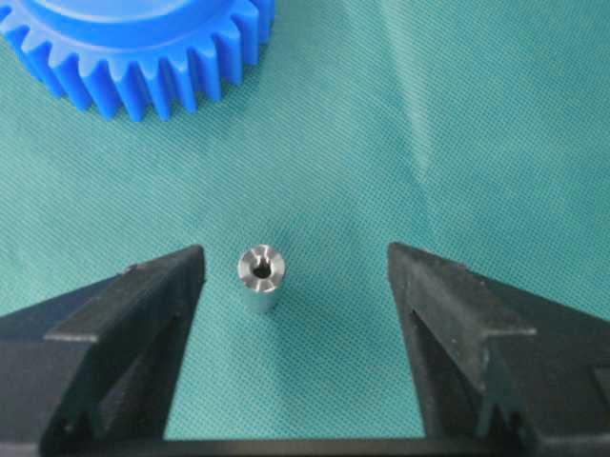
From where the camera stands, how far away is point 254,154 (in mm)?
195

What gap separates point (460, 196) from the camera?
0.196m

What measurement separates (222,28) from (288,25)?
5.1 centimetres

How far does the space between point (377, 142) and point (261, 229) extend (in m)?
0.048

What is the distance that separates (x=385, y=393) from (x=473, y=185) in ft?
0.235

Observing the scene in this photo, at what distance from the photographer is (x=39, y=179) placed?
189mm

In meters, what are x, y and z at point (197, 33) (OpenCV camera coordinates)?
(-0.027, -0.053, 0.161)

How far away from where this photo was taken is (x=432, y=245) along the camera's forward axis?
19.1cm

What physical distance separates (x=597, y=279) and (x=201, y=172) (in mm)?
127

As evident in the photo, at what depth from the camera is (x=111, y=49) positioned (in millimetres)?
156

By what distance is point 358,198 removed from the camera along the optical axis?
19.4cm

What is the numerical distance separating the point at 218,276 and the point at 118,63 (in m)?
0.066

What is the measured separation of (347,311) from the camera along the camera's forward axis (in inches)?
7.24

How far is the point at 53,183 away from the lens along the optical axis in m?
0.189

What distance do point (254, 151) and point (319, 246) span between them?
0.037 meters

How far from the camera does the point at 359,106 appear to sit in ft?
0.664

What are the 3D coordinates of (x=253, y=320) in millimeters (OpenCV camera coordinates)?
(-14, 24, 181)

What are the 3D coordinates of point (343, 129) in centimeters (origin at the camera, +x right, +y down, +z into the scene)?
(1.4, -3.5, 20.0)
